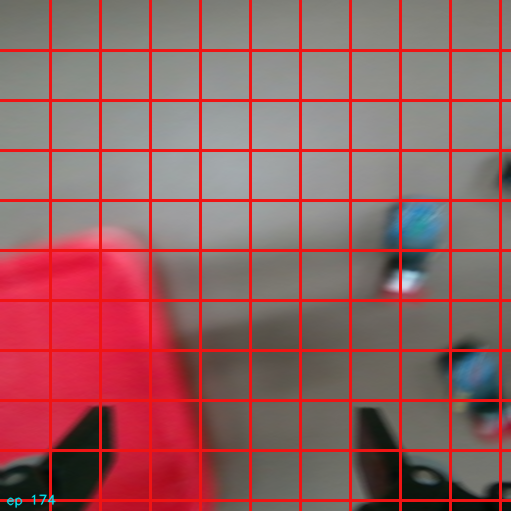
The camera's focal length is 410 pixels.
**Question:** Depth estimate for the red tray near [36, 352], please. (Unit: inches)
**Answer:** Somewhere near 13.7 inches.

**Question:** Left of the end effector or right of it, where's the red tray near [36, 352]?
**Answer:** Left.

